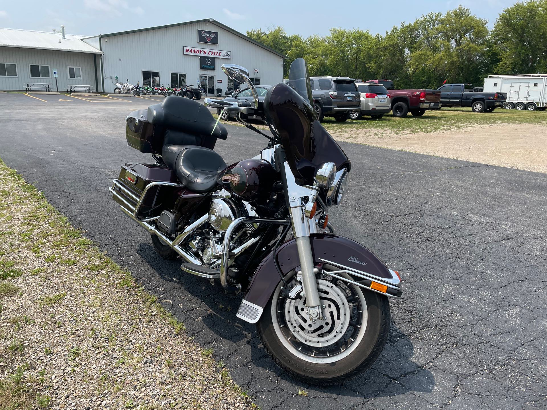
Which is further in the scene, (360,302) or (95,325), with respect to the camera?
(95,325)

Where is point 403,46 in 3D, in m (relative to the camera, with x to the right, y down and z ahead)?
(22.17, -26.97, 70.19)

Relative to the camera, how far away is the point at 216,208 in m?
2.95

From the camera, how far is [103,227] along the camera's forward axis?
4.92 metres

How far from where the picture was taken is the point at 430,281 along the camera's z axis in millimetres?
3797

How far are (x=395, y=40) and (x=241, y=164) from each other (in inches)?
2953

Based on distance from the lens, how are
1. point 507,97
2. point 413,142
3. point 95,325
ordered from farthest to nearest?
point 507,97, point 413,142, point 95,325

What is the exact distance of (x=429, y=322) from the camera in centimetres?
315

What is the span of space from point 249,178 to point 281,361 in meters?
1.13

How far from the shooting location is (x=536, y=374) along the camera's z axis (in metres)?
2.57

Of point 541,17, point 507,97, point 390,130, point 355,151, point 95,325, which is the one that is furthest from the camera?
point 541,17

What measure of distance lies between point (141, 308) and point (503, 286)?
3.15 m

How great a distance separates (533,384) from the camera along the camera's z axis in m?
2.48

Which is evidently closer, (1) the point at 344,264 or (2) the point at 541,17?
(1) the point at 344,264

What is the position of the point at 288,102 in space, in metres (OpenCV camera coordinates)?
(0.09, -0.59, 2.39)

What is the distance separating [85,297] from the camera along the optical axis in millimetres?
3393

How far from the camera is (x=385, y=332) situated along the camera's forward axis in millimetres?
2277

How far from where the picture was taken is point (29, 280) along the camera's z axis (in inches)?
143

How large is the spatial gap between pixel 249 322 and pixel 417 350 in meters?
1.22

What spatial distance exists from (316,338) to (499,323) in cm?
164

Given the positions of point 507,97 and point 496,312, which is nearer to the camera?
point 496,312

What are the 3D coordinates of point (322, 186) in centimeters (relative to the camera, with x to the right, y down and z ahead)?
(27, -10, 230)

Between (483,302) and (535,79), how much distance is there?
124 ft
